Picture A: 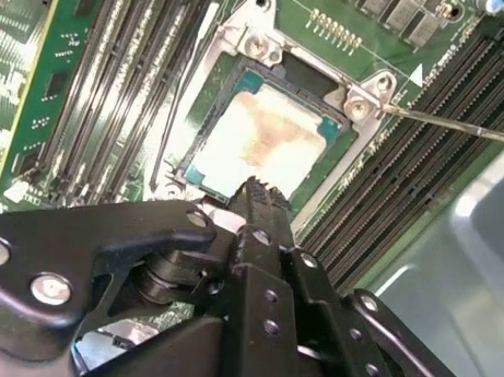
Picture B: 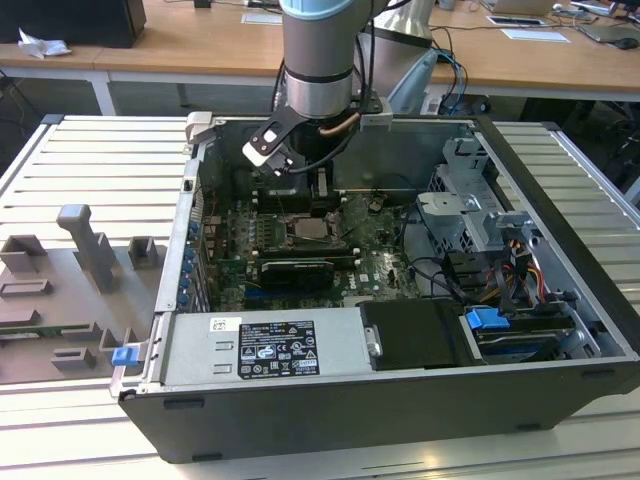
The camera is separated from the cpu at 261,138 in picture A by 17 centimeters.
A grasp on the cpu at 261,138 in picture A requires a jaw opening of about 4 centimeters.
